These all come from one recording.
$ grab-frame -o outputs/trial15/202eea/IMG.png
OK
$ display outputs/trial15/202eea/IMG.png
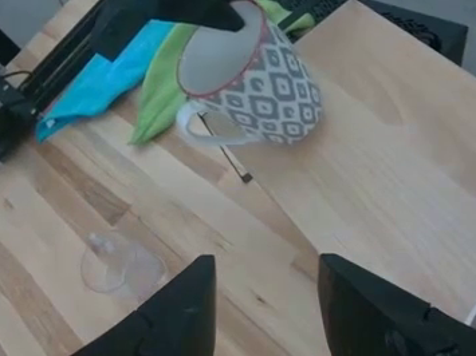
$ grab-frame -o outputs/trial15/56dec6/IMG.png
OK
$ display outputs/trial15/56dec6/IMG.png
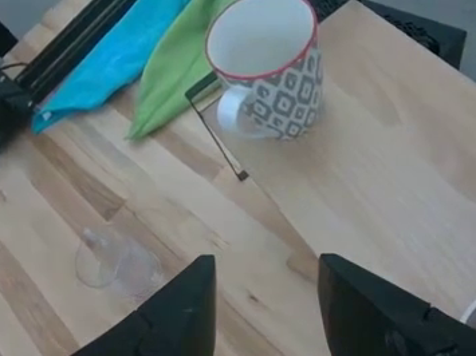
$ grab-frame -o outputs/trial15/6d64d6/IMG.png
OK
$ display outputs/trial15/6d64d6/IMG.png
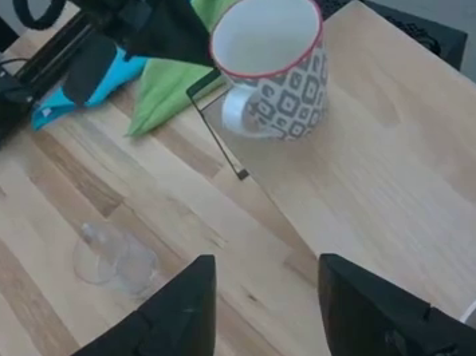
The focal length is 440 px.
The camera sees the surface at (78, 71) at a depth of 30 centimeters.
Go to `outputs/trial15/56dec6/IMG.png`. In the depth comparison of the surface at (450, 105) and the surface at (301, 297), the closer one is the surface at (450, 105).
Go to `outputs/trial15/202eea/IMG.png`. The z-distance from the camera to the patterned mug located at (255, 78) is 32 centimeters.
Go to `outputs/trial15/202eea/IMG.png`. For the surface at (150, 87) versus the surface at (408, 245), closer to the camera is the surface at (408, 245).
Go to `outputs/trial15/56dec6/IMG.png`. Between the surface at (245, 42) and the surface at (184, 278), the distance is 29 centimeters.
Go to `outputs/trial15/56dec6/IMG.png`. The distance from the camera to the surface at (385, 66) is 41 centimeters.
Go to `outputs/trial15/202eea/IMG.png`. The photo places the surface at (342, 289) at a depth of 9 centimeters.
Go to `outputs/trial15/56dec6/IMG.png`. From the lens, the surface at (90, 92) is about 71 centimeters away.
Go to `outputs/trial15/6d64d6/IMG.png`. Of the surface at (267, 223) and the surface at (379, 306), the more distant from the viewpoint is the surface at (267, 223).
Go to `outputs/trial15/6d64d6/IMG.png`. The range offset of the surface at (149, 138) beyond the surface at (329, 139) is 26 centimeters.
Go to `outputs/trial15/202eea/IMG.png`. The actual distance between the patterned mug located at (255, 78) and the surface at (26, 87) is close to 62 centimeters.
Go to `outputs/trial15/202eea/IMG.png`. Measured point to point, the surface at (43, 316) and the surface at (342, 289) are 59 centimeters apart.
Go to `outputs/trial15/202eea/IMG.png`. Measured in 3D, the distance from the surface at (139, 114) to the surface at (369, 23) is 37 centimeters.
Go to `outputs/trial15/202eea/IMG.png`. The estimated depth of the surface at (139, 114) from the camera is 67 centimeters.
